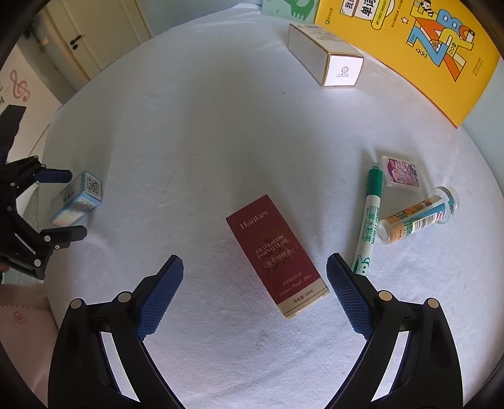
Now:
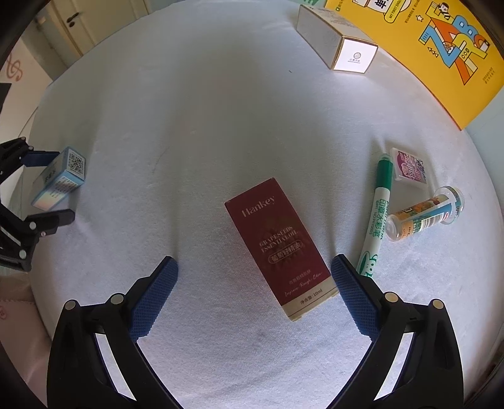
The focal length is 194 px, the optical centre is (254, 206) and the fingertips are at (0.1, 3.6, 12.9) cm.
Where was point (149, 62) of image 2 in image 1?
[154, 89]
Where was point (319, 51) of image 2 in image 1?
[310, 69]
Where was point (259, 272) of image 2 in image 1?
[258, 277]
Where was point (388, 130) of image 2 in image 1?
[378, 139]
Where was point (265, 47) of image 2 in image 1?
[259, 70]
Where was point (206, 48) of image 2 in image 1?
[205, 73]
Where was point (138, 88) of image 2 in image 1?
[145, 115]
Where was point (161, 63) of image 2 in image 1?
[165, 90]
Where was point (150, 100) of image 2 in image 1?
[156, 127]
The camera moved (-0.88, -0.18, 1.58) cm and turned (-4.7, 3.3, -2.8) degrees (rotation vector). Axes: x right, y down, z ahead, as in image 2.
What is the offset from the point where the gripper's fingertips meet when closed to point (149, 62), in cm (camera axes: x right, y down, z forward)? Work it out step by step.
In image 1: (154, 89)
Lens distortion: too large to triangulate
Depth ≈ 16.7 cm
Right of the camera ≈ -13.2 cm
Down from the camera ≈ -18.1 cm
Offset = (right, down, depth) − fingertips = (-13.2, -18.1, 16.7) − (0.1, 3.6, 12.9) = (-13.3, -21.7, 3.8) cm
If I closed now, would that point be between the fingertips? no
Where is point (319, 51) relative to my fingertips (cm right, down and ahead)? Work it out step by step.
In image 1: (310, 69)
Lens distortion: too large to triangulate
Depth ≈ 15.8 cm
Right of the camera ≈ 7.4 cm
Down from the camera ≈ -17.6 cm
Offset = (right, down, depth) − fingertips = (7.4, -17.6, 15.8) − (0.1, 3.6, 12.9) = (7.3, -21.2, 2.9) cm
If I closed now, would that point be between the fingertips? no
